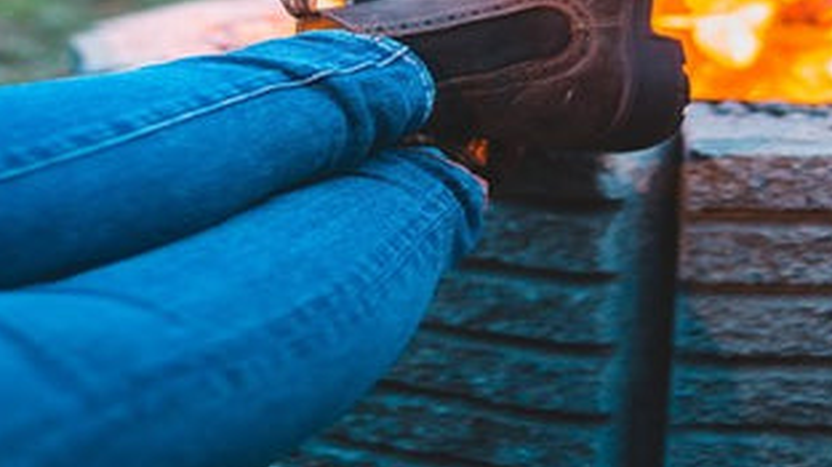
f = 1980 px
### How long do you think the boot heel at column 654, row 97 is (centimetres)?
8 cm

### Give me the depth of the boot sole at column 644, row 41. Answer in centimetres.
146 cm

